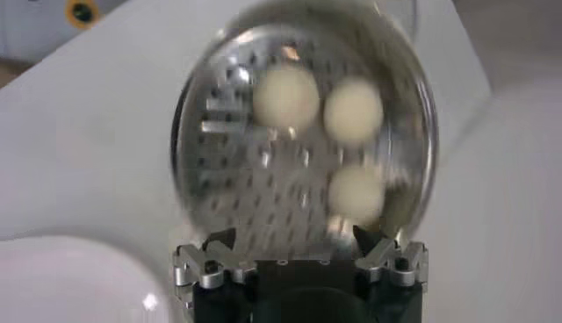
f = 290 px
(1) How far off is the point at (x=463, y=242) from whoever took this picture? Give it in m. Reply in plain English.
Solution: Around 0.497 metres.
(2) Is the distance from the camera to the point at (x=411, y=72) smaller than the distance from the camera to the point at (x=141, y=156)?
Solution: yes
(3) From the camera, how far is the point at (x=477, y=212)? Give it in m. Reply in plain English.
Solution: 0.520 metres, roughly.
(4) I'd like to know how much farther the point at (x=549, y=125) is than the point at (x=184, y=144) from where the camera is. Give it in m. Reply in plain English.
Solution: About 0.267 metres.
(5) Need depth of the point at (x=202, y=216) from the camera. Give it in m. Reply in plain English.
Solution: Depth: 0.311 metres.
